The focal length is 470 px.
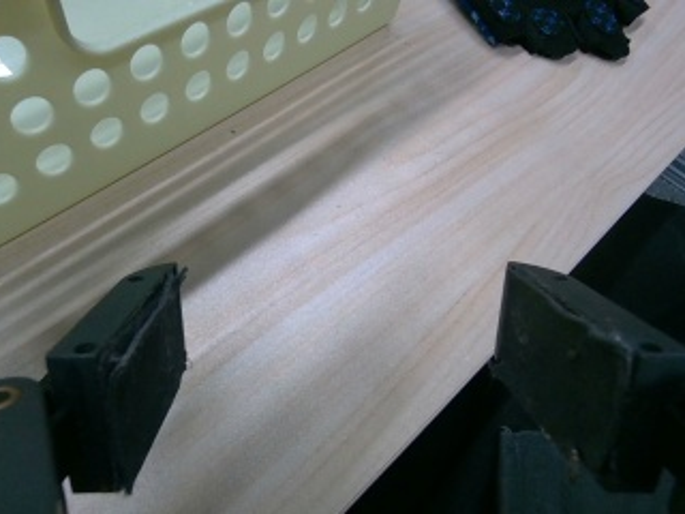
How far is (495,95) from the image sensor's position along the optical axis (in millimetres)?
189

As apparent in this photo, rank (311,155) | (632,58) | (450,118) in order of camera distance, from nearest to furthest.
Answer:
(311,155), (450,118), (632,58)

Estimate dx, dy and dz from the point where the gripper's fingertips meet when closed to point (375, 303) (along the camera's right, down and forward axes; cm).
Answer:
(0.9, 0.6, 1.9)

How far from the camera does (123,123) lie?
118mm

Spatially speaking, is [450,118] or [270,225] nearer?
[270,225]

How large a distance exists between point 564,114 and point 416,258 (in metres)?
0.10

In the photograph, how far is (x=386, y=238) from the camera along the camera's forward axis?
14.5 cm

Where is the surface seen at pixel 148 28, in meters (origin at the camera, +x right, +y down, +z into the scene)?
(-0.044, -0.052, 0.102)

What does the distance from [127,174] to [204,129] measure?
29 mm

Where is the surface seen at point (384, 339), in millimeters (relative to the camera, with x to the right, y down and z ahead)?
(11, 23, 129)

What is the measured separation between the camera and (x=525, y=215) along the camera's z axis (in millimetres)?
161

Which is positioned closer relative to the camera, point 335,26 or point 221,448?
point 221,448

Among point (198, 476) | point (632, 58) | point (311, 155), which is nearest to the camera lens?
point (198, 476)

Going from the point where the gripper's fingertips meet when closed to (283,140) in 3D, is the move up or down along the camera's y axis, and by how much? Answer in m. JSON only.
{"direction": "up", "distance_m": 0.047}

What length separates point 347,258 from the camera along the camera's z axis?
139 mm

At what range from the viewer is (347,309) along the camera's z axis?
13.1cm

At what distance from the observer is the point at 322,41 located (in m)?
0.16

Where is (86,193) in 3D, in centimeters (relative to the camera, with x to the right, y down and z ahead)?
(-7.3, -1.8, 12.7)

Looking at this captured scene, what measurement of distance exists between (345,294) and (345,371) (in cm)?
2.2

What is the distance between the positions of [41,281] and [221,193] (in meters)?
0.06

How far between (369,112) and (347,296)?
75 mm

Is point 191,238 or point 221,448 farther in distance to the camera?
point 191,238

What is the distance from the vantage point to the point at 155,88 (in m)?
0.12

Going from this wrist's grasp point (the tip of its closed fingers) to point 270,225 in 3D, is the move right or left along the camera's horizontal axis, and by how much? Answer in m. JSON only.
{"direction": "left", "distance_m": 0.022}

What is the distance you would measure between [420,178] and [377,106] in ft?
0.11

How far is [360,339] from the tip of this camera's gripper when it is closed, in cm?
2.0

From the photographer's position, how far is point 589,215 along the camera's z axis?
0.17m
